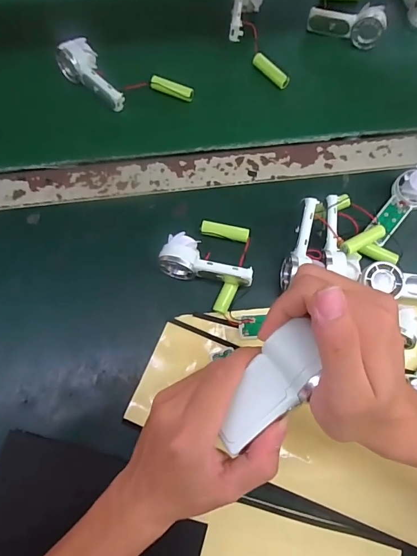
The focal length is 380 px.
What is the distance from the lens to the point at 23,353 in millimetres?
386

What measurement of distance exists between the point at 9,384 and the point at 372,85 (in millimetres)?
601

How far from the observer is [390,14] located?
1.664ft

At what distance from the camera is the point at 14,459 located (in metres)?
0.35

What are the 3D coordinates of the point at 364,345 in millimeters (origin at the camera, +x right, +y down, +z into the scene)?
(83, 36, 197)

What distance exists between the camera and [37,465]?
1.142 ft

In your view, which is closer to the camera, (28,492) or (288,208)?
(28,492)

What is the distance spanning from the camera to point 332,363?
193 mm

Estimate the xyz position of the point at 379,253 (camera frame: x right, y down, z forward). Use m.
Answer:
(0.177, -0.025, 0.388)

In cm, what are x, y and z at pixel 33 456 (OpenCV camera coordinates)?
(-15.9, 16.3, 35.0)

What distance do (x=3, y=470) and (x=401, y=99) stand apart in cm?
66.6

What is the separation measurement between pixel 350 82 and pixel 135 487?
0.58m

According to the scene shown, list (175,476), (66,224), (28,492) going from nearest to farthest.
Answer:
(175,476), (28,492), (66,224)

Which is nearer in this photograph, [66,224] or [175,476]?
[175,476]

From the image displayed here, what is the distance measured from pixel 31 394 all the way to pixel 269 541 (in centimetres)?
26.7

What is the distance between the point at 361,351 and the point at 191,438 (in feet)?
0.36

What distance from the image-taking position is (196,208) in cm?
42.4

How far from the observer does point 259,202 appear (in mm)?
427

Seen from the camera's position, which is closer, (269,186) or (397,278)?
(397,278)

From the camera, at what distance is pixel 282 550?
1.138 ft

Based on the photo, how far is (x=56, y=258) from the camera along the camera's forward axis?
0.41 m

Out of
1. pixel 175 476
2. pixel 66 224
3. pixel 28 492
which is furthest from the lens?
pixel 66 224

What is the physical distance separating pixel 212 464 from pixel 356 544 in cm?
21.6
